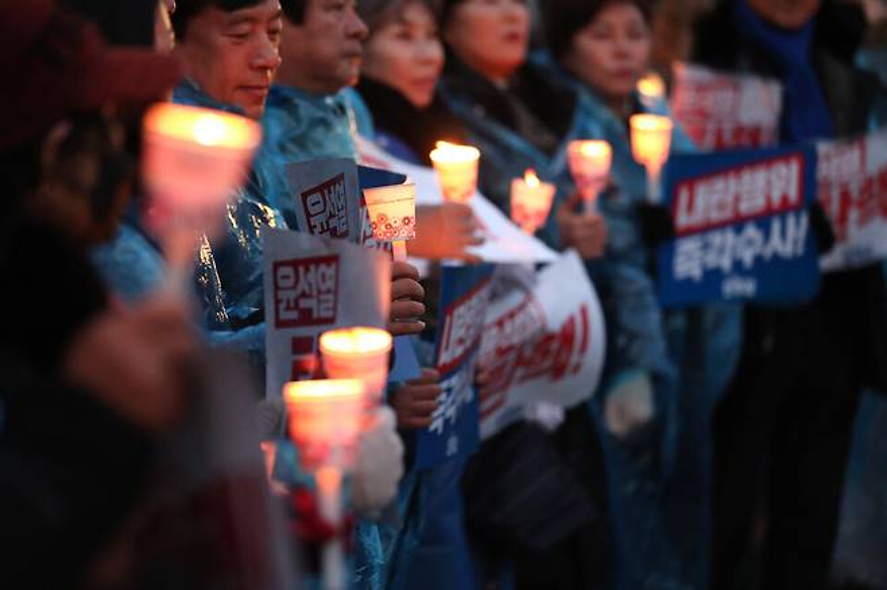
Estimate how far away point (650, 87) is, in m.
11.750
